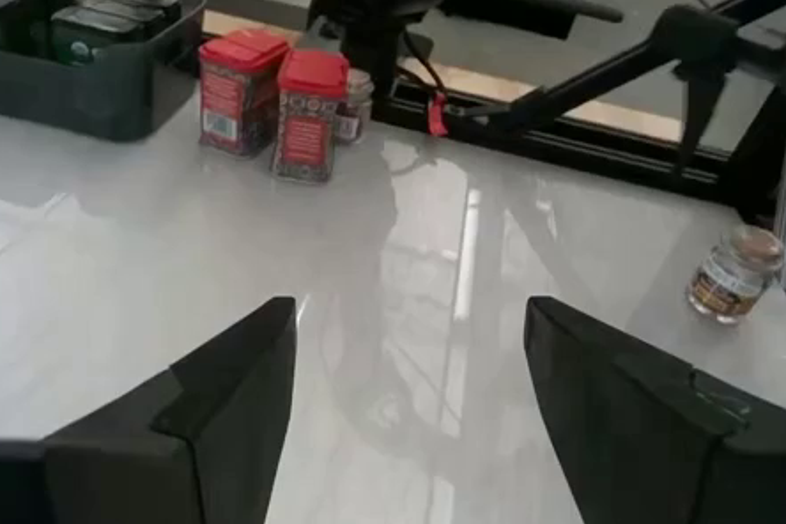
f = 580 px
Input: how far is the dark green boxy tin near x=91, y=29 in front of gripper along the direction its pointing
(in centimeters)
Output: It's 32.3 centimeters.
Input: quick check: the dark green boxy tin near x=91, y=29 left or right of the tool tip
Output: Left for the dark green boxy tin near x=91, y=29.
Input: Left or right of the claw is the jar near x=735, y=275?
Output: My answer: right.
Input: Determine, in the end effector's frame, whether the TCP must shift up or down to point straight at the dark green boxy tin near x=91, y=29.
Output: Move the gripper up.
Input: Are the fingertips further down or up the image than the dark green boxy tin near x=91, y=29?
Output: The fingertips are further down in the image.
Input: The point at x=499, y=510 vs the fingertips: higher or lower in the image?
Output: In the image, the point at x=499, y=510 appears lower than the fingertips.
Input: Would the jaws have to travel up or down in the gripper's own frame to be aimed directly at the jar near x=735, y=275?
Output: It's down.
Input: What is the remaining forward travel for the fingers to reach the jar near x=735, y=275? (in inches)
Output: The jar near x=735, y=275: 9.5 inches.
